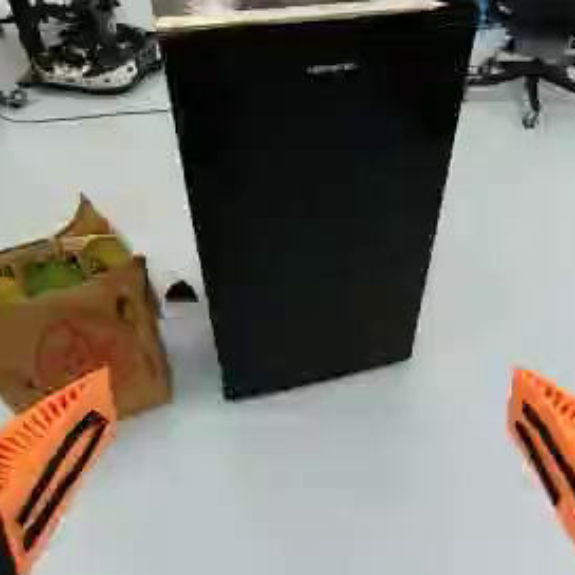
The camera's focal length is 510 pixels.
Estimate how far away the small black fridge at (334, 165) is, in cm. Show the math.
Real span ≈ 45.1 cm
Opposite edges: (185, 187), (453, 148)
Span in the image = √((453 - 185)² + (187 - 148)²) = 271 px
Distance = focal length · real span / span in the image = 510 · 45.1 / 271 = 84.9 cm
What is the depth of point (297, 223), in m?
0.874
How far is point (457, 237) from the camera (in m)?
1.599
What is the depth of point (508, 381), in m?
1.181
